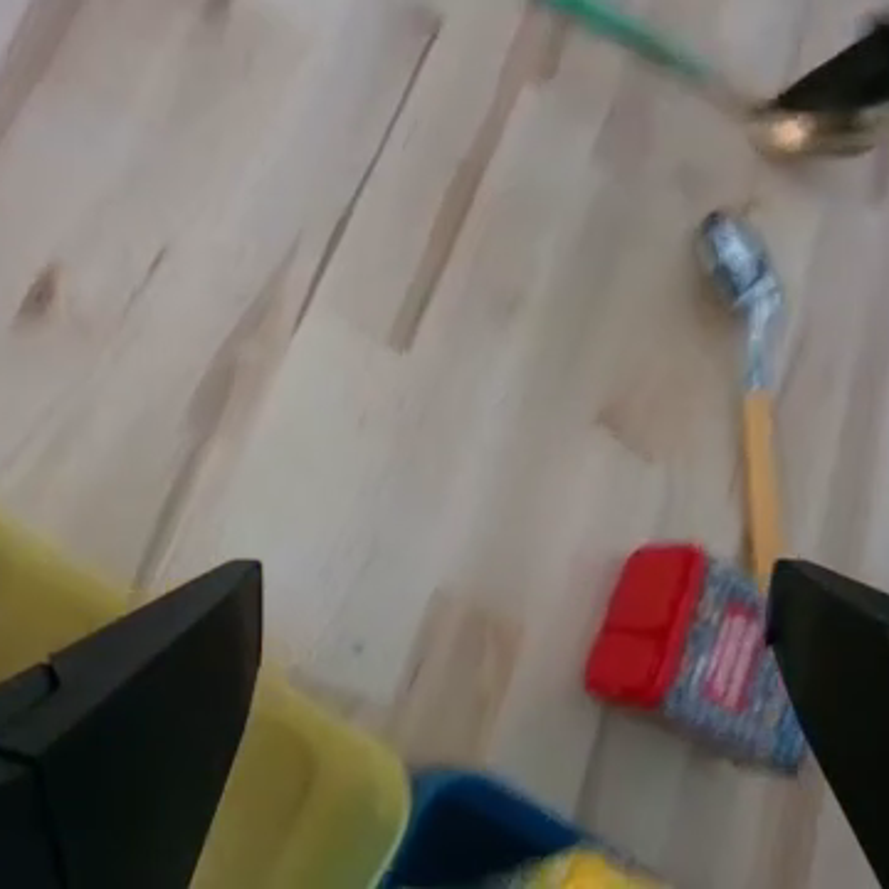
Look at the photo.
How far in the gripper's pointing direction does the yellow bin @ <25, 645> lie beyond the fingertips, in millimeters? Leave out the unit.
121
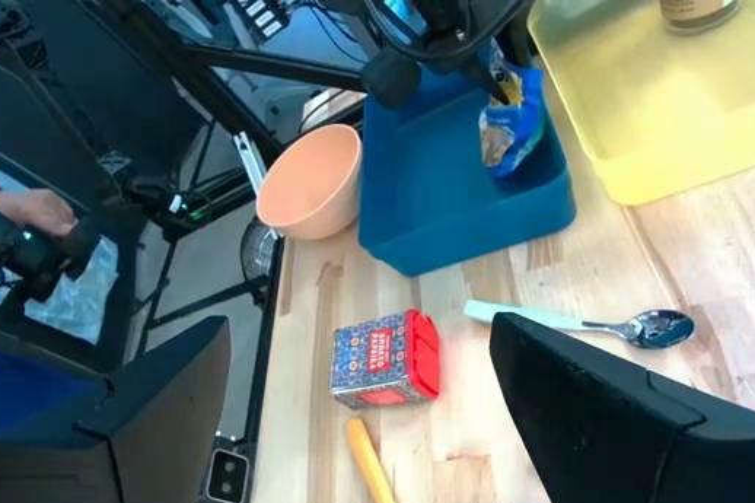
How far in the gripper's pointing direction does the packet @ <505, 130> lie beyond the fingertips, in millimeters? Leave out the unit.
331
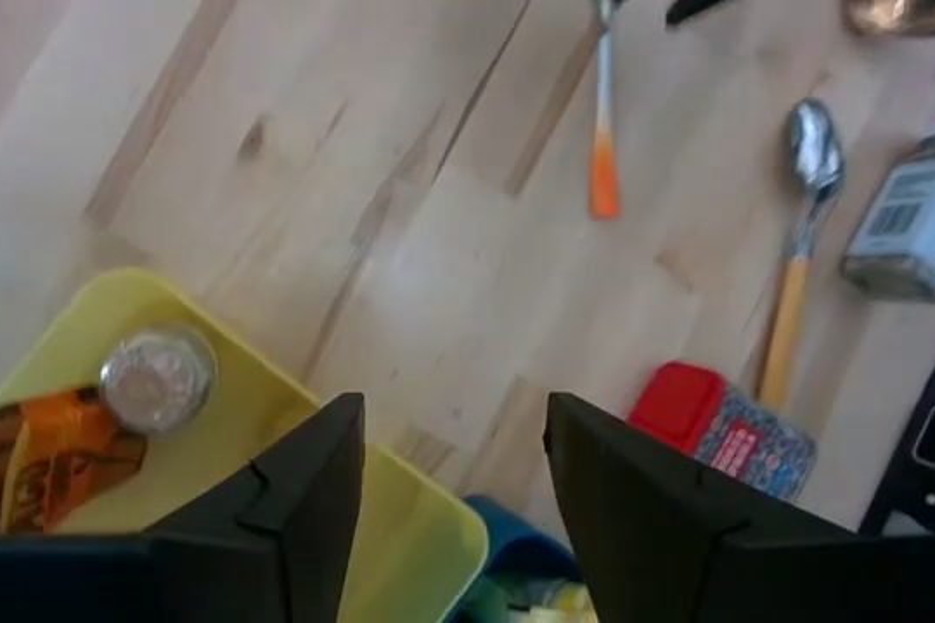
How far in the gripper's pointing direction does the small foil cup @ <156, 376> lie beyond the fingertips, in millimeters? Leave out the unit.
83
